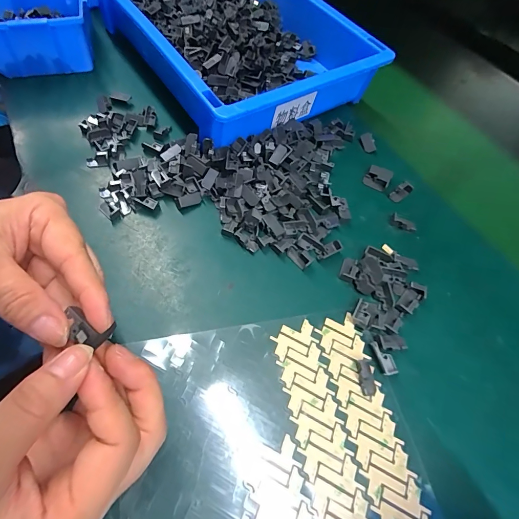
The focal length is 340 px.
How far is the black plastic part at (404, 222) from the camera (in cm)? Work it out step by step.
Endpoints: (389, 216), (416, 231)
Physical size: about 2.7 cm
Size in pixels = sqrt((416 - 389)^2 + (231 - 216)^2) = 31 px
Distance from the camera = focal length * physical size / size in pixels = 340 * 2.7 / 31 = 29.6 cm
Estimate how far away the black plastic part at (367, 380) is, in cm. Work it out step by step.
Endpoints: (364, 358), (368, 397)
Physical size: about 2.7 cm
Size in pixels = sqrt((368 - 364)^2 + (397 - 358)^2) = 39 px
Distance from the camera = focal length * physical size / size in pixels = 340 * 2.7 / 39 = 23.5 cm
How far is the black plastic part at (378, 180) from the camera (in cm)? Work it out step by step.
Endpoints: (365, 173), (390, 183)
Physical size: about 2.6 cm
Size in pixels = sqrt((390 - 365)^2 + (183 - 173)^2) = 27 px
Distance from the camera = focal length * physical size / size in pixels = 340 * 2.6 / 27 = 32.7 cm
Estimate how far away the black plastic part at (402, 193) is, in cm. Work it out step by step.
Endpoints: (391, 201), (410, 183)
Physical size: about 2.4 cm
Size in pixels = sqrt((410 - 391)^2 + (201 - 183)^2) = 26 px
Distance from the camera = focal length * physical size / size in pixels = 340 * 2.4 / 26 = 31.4 cm
